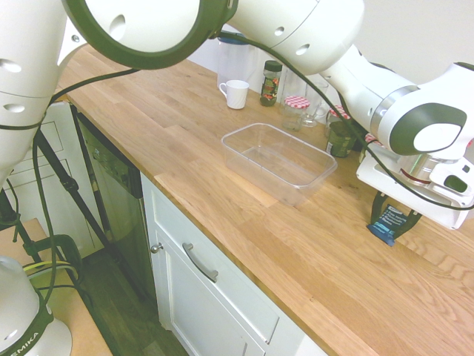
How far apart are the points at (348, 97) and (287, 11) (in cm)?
26.7
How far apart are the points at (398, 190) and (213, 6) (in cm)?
49.8
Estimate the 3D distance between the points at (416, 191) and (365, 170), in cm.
9.8
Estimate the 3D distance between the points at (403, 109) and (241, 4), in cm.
27.2
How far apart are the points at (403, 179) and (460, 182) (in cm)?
9.3
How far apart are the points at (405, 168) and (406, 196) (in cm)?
6.8
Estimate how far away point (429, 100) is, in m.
0.385
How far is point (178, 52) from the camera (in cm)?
19.9
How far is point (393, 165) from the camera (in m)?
0.537
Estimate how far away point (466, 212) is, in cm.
46.9
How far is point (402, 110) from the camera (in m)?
0.393
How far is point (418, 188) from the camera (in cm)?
52.0
